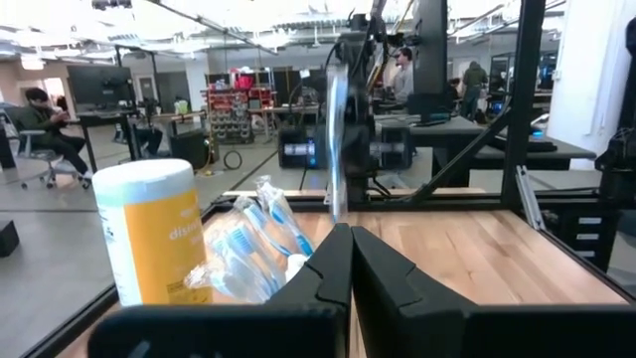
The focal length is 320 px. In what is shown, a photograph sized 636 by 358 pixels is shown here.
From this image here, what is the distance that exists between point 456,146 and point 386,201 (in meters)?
0.370

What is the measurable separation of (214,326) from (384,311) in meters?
0.043

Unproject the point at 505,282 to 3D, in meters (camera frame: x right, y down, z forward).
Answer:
(0.277, 0.151, 0.478)

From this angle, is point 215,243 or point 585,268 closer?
point 215,243

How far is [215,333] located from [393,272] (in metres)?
0.046

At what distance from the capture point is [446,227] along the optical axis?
0.667 m

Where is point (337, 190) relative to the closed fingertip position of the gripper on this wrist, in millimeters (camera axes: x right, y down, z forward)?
(11, -8, 298)

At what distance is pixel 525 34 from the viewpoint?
0.615 meters

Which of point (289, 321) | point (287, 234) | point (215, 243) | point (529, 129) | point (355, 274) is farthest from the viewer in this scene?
point (529, 129)

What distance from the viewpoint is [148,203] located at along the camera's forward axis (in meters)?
0.348

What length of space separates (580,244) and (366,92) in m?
0.660

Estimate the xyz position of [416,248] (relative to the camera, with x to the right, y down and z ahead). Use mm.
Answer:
(177, 122, 592)

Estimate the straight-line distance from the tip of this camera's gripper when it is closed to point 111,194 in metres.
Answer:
0.326

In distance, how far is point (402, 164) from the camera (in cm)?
45.5

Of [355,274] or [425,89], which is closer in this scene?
[355,274]

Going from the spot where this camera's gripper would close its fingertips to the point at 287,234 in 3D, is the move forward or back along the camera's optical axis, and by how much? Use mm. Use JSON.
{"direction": "forward", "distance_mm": 285}

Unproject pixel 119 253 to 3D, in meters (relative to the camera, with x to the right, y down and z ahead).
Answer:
(-0.227, 0.080, 0.360)

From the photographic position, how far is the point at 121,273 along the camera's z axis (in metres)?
0.370

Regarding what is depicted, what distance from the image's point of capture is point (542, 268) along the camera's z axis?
506 millimetres

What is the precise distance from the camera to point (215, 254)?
0.860ft

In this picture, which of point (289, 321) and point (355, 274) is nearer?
point (289, 321)

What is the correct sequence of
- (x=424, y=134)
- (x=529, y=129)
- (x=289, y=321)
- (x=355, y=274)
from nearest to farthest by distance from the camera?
(x=289, y=321) < (x=355, y=274) < (x=529, y=129) < (x=424, y=134)

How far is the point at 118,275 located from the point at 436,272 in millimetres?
446

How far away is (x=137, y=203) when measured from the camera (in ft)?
1.126

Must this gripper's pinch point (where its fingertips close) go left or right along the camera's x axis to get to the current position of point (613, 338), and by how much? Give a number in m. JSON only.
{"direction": "right", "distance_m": 0.023}

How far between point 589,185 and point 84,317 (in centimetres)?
105.9

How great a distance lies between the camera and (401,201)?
2.491 ft
